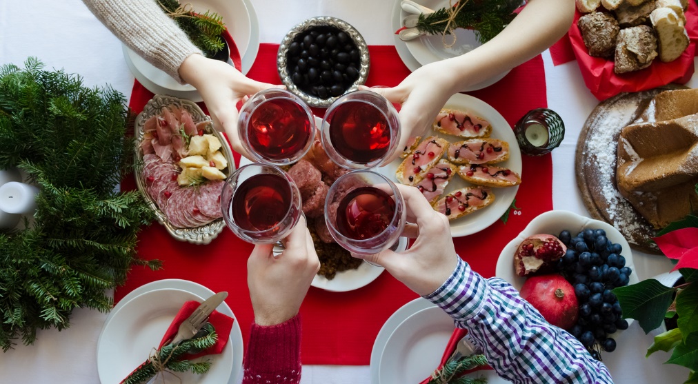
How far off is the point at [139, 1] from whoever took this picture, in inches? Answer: 32.4 inches
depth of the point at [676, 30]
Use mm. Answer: 964 millimetres
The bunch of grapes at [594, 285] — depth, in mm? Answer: 890 millimetres
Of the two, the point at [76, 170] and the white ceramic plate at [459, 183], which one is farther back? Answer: the white ceramic plate at [459, 183]
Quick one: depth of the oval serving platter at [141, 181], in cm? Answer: 94.0 centimetres
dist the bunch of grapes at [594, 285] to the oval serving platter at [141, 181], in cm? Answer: 79.6 centimetres
